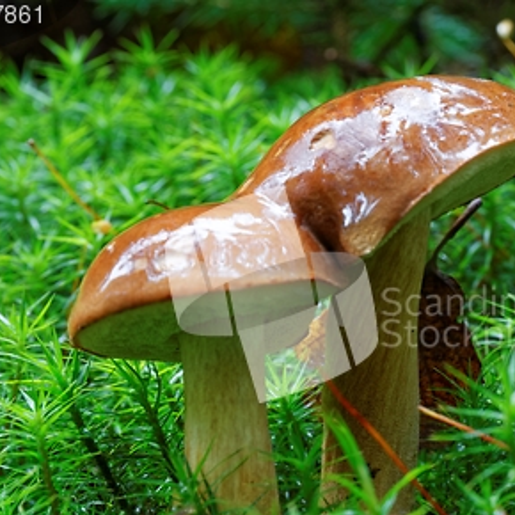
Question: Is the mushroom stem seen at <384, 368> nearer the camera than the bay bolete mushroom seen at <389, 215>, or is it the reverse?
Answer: the bay bolete mushroom

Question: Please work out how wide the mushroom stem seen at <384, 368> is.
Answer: roughly 17 mm

